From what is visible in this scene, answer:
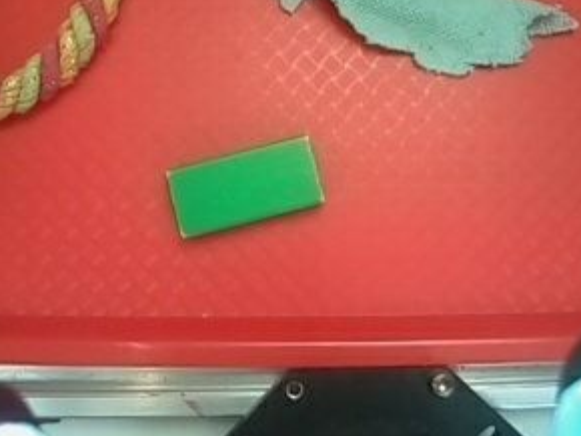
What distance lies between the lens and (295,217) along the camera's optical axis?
0.285 metres

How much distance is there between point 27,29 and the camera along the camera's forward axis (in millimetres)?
288

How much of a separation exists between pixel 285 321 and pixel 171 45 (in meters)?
0.129

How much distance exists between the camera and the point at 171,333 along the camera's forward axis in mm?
276

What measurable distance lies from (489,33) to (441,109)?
4.0 cm

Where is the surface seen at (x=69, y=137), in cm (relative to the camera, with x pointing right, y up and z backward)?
(-9.6, 3.5, -28.7)

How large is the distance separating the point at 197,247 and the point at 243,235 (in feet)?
0.066

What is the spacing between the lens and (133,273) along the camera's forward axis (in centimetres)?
28.6

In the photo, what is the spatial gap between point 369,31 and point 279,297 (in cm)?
12.1

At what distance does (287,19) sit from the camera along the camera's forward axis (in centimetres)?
28.7

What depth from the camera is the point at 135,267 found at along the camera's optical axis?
28.6 centimetres

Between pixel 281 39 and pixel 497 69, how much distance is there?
97mm

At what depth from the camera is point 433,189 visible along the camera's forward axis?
0.937 feet

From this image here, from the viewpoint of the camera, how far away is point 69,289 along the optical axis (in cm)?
28.6

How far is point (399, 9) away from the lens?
0.282 m

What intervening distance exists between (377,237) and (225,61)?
0.333 ft

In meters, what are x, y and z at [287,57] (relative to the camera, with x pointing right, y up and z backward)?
(-0.002, 0.070, -0.286)

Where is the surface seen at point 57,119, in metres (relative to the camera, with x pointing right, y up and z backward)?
(-0.102, 0.043, -0.287)
